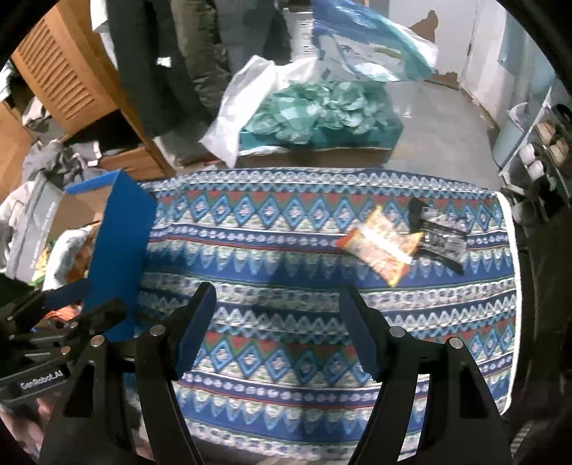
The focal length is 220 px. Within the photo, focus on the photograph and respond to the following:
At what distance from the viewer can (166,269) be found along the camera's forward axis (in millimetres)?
288

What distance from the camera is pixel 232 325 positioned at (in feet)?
0.866

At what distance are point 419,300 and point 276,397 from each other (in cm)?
22.3

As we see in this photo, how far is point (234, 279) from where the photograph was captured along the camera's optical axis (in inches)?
11.37

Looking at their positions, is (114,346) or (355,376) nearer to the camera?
(114,346)

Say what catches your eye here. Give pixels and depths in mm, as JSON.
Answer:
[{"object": "patterned worktop", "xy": [286, 250], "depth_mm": 299}, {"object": "orange packet", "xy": [381, 244], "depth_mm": 244}, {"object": "black packet", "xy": [442, 235], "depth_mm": 239}]

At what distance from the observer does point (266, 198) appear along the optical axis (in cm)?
32.2

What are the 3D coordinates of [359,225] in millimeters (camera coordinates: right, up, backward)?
(106, 7, -270)

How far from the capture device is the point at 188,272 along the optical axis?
0.289 m

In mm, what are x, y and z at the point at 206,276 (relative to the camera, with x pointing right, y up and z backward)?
(-96, -62, -289)

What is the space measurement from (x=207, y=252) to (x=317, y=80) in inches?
17.72

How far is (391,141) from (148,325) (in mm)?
576

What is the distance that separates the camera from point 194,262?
0.969ft

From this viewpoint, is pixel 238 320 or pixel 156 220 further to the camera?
pixel 156 220

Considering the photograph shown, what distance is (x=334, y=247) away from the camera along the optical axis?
292mm

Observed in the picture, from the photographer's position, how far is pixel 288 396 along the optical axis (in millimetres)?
214

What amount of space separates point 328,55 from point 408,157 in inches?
24.82
